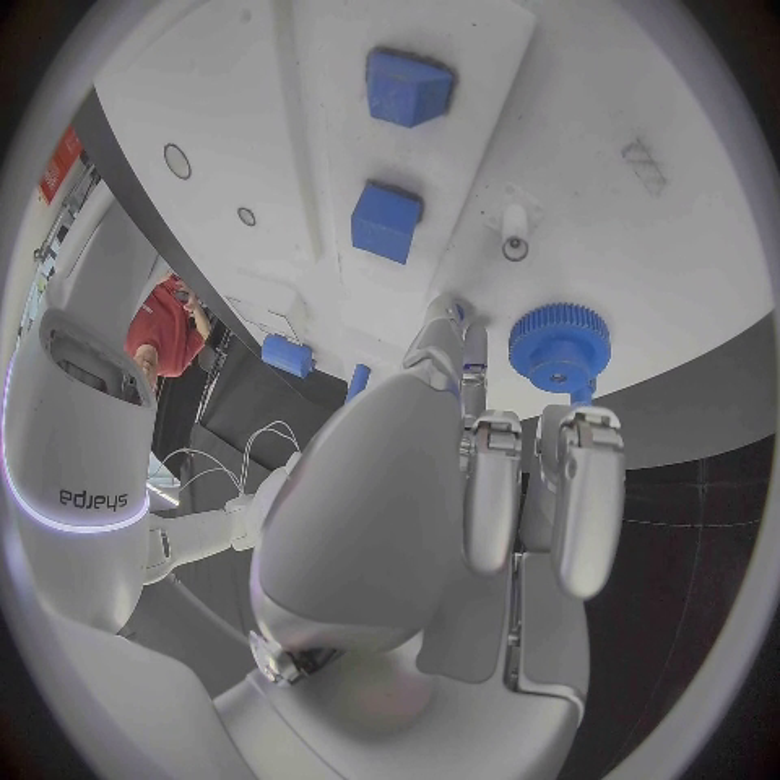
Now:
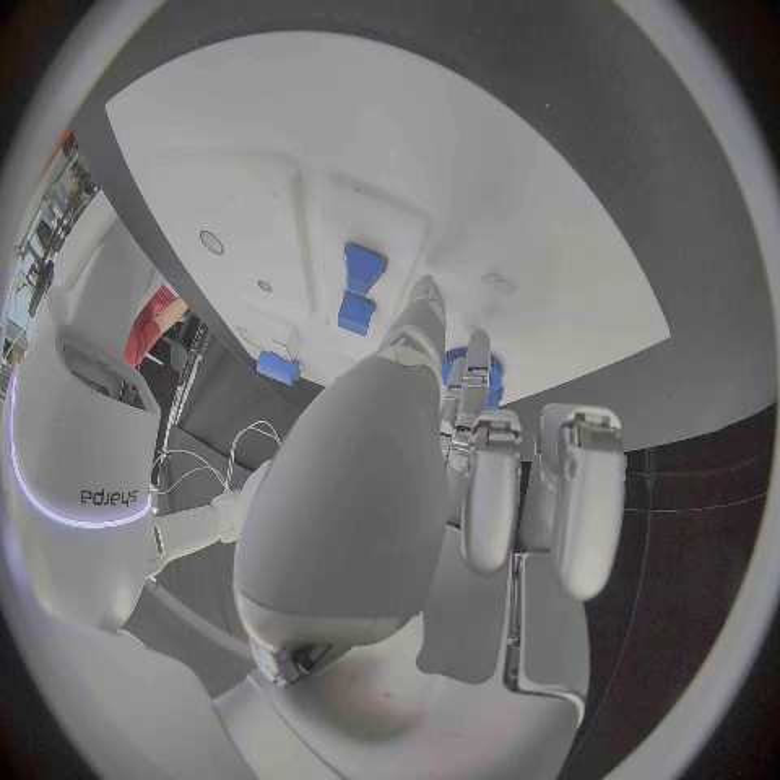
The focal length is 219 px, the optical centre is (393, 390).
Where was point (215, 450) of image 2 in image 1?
[236, 449]
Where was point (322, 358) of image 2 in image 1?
[339, 339]
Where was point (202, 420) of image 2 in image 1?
[224, 418]
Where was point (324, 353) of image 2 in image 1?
[340, 332]
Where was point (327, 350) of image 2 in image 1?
[344, 326]
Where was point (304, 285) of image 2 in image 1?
[299, 196]
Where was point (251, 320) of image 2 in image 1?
[244, 287]
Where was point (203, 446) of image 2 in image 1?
[225, 444]
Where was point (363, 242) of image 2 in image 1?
[398, 61]
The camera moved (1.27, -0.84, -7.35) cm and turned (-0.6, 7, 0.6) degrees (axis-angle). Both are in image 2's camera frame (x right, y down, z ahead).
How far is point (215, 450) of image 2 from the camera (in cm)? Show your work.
Same point in image 1: (236, 449)
Lens distortion: too large to triangulate
Depth ≈ 105.5 cm
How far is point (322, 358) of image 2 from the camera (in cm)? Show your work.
Same point in image 1: (339, 339)
Lens distortion: too large to triangulate
Depth ≈ 27.9 cm
